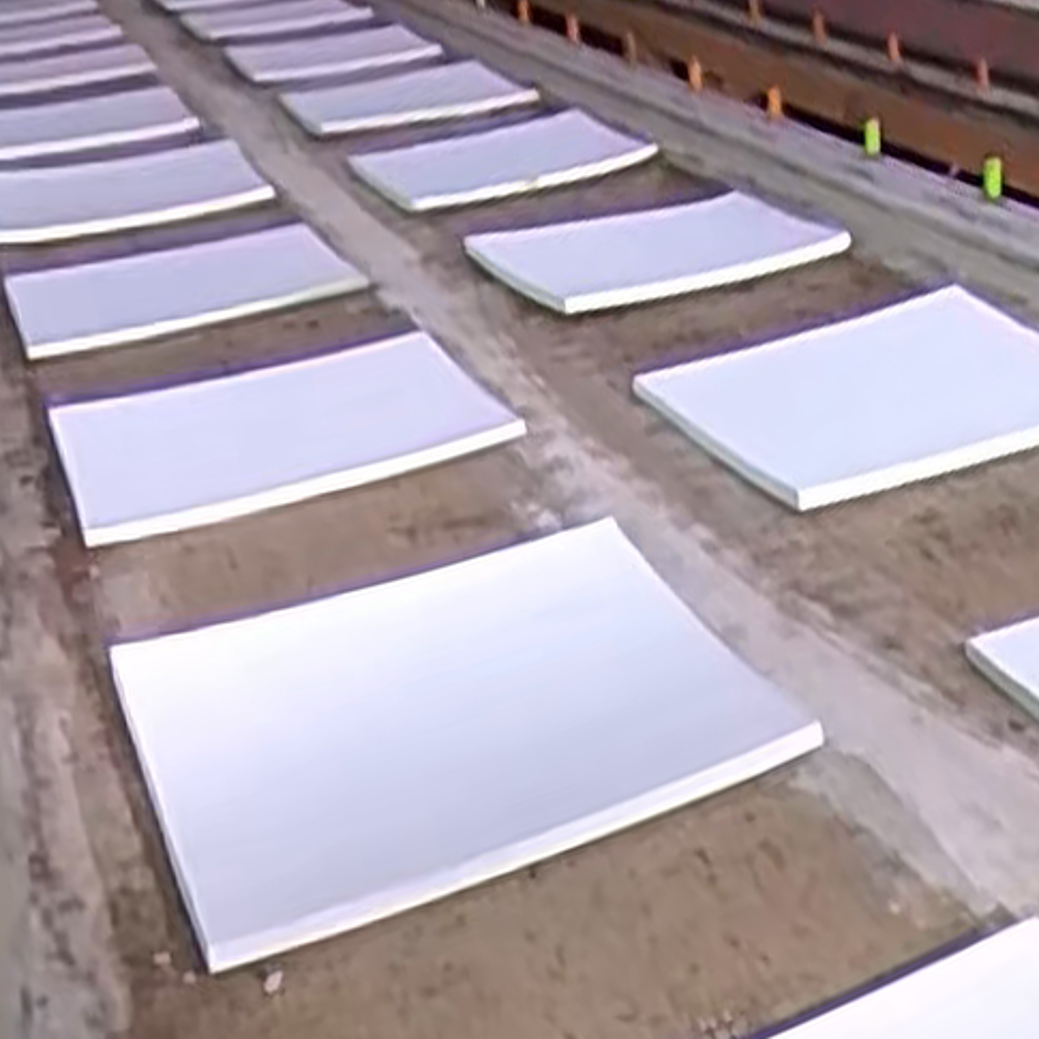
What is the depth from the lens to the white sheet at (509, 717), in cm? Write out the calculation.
Edges: (185, 908), (797, 703)
Real span parallel to the image plane ~ 30.6 cm
Span in pixels = sqrt((797 - 185)**2 + (908 - 703)**2) = 645 px
Focal length ~ 1550 px
Depth = focal length * real span / span in pixels = 1550 * 30.6 / 645 = 73.5 cm
